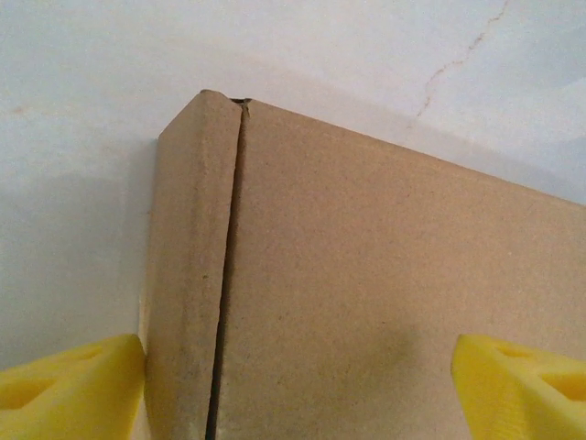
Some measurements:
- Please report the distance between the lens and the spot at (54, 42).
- 0.098m
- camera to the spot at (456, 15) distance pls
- 0.193m
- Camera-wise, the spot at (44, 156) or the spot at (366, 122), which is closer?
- the spot at (44, 156)
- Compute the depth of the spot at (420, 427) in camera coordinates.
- 0.110m
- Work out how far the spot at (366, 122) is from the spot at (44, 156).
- 0.121m
